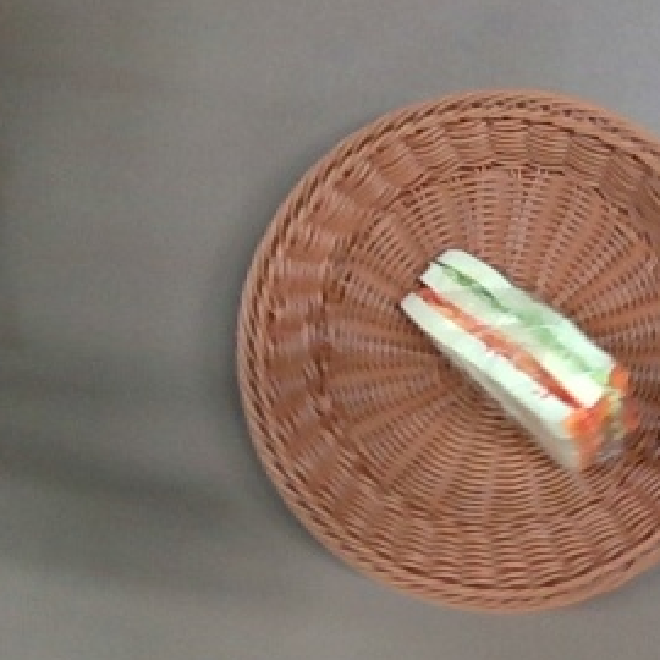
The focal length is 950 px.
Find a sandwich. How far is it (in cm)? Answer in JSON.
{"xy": [519, 358], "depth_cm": 47.9}
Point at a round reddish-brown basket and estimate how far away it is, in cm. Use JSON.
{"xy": [341, 455], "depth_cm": 57.7}
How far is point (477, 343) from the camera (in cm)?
49.9
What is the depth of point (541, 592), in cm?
55.5
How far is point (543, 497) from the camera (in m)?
0.586
